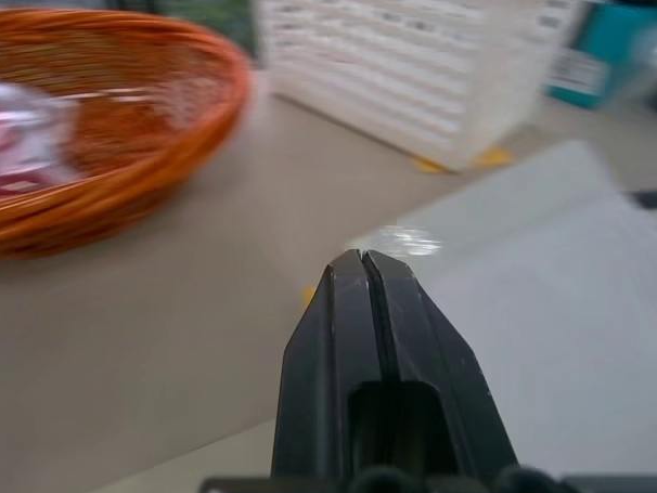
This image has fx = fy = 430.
Question: Estimate depth: the surface at [213, 435].
A) 0.215 meters B) 0.071 meters C) 0.102 meters D) 0.148 meters
Answer: D)

Question: what is distance of the surface at [167, 155] to the camera
A) 0.194 meters B) 0.085 meters C) 0.129 meters
Answer: A)

Question: How far away from the viewer does the surface at [379, 346] sit?
A) 0.034 meters B) 0.064 meters
Answer: B)

Question: Which is nearer in depth, the surface at [459, 362] or the surface at [11, 207]?
A) the surface at [459, 362] B) the surface at [11, 207]
Answer: A)

